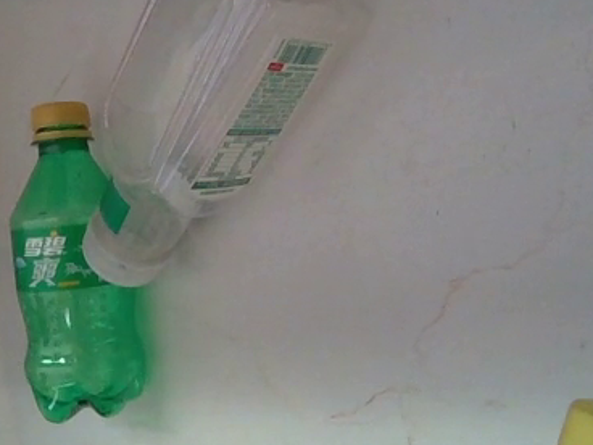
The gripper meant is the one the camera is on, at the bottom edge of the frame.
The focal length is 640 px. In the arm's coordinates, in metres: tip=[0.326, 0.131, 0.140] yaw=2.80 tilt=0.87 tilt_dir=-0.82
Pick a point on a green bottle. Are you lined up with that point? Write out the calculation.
Green bottle: pixel (76, 286)
Spot straight below the gripper: (577, 289)
Gap right in the image ~ -0.213 m
Gap up in the image ~ -0.029 m
Image right, in the arm's axes = (cos(yaw), sin(yaw)) = (cos(2.80), sin(2.80)) = (-0.942, 0.335)
Image up, in the arm's axes = (-sin(yaw), cos(yaw)) = (-0.335, -0.942)
Move = gap right * image right + gap up * image up = -0.213 * (-0.942, 0.335) + (-0.029) * (-0.335, -0.942) = (0.210, -0.044) m
Goal = tip + move = (0.326, 0.131) + (0.210, -0.044) = (0.536, 0.087) m
Length of the move = sqrt(0.210**2 + (-0.044)**2) = 0.215 m
Lined up (within 0.02 m)? 0.215 >= 0.02, so no
